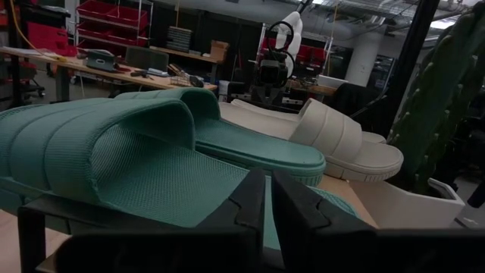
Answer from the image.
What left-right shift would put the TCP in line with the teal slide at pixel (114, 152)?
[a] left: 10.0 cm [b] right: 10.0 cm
a
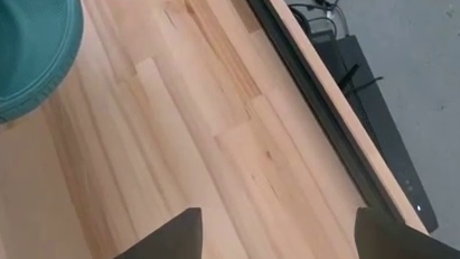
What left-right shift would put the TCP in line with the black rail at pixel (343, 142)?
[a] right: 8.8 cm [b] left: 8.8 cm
a
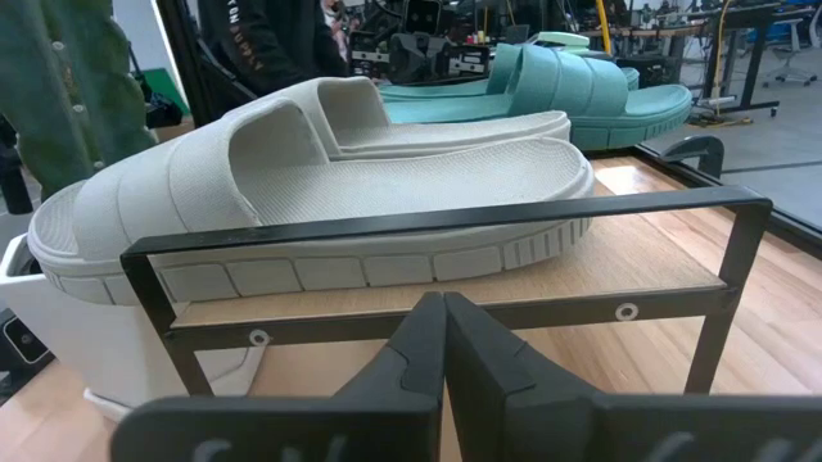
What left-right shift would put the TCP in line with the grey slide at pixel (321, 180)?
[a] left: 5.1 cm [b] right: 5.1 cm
a
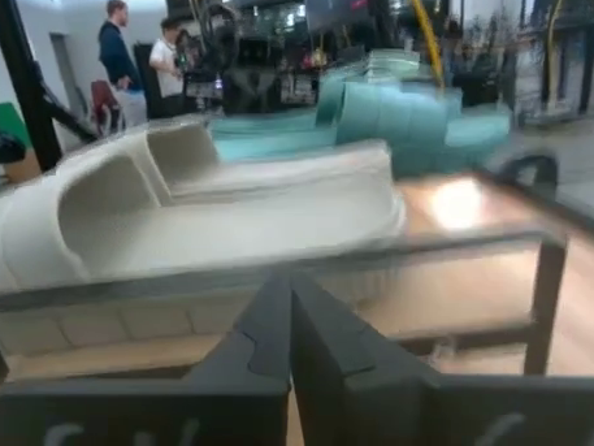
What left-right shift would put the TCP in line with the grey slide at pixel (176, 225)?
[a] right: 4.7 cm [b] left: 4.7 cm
b
